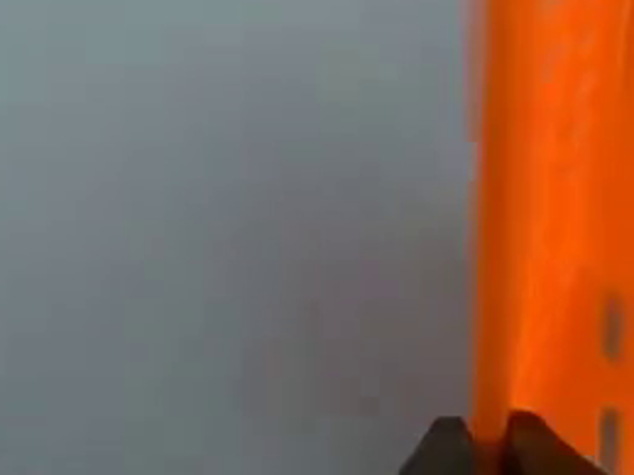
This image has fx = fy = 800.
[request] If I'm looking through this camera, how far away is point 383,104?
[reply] Approx. 141 mm.
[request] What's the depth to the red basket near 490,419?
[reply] Approx. 100 mm.
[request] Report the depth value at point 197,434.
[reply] Approx. 110 mm.
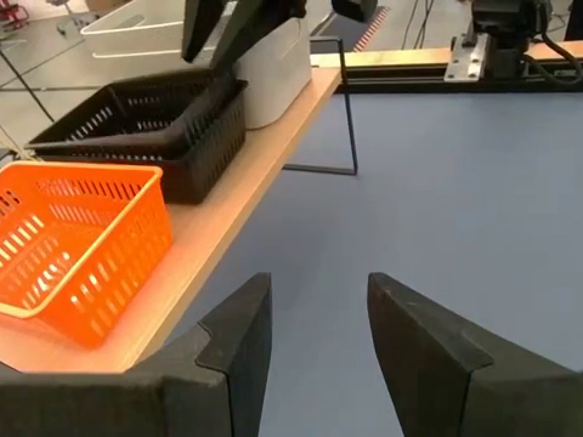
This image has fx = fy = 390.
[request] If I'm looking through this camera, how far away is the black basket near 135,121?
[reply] Approx. 389 mm.
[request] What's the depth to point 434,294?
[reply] Approx. 371 mm.
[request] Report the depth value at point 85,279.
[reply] Approx. 200 mm.
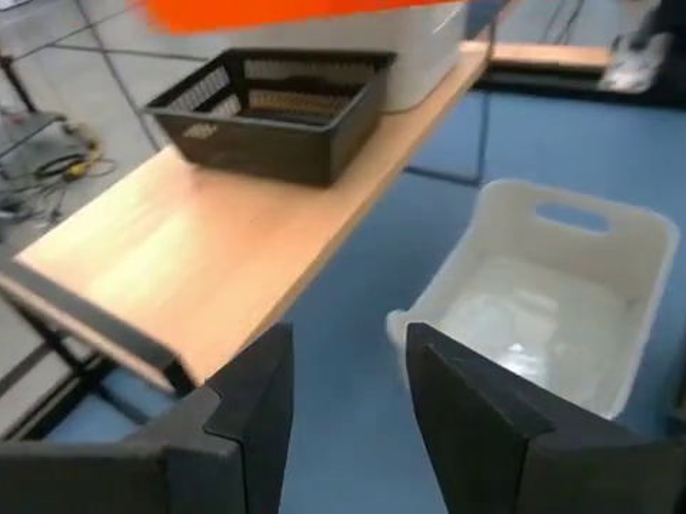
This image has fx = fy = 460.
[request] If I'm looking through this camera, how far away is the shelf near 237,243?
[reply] Approx. 281 mm.
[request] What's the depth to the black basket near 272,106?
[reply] Approx. 403 mm.
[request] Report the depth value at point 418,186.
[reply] Approx. 551 mm.
